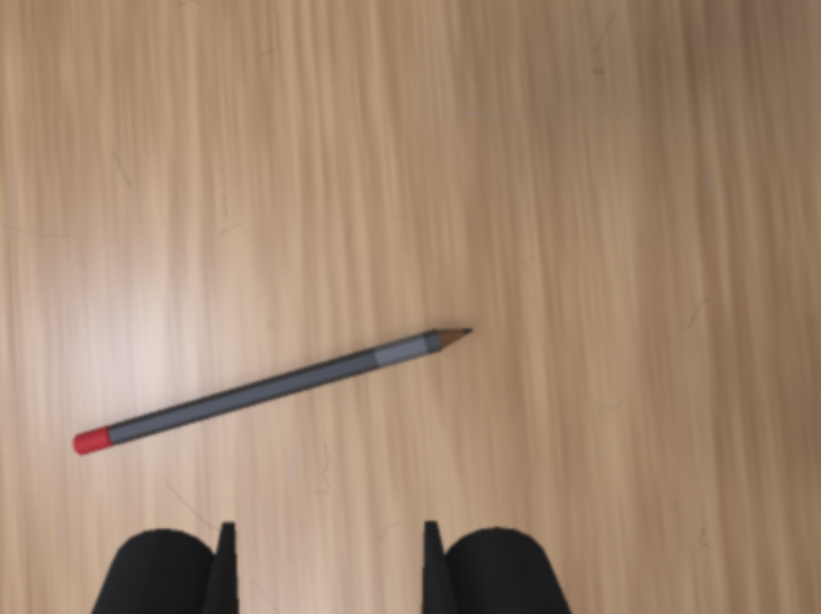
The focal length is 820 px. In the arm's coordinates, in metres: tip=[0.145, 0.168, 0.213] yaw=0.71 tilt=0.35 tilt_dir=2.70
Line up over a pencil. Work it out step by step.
Pencil: at (267, 389)
Where the gripper would land: (404, 406)
Offset right in the image: about -0.042 m
Offset up in the image: about 0.005 m
Image right, in the arm's axes = (cos(yaw), sin(yaw)) = (cos(0.71), sin(0.71)) = (0.758, 0.652)
Image up, in the arm's axes = (-sin(yaw), cos(yaw)) = (-0.652, 0.758)
Move = offset right * image right + offset up * image up = -0.042 * (0.758, 0.652) + 0.005 * (-0.652, 0.758) = (-0.035, -0.024) m
Target = tip + move = (0.145, 0.168) + (-0.035, -0.024) = (0.110, 0.144) m
Distance to move = sqrt((-0.035)^2 + (-0.024)^2) = 0.042 m
Lined up to begin with (within 0.02 m)? 0.042 >= 0.02, so no
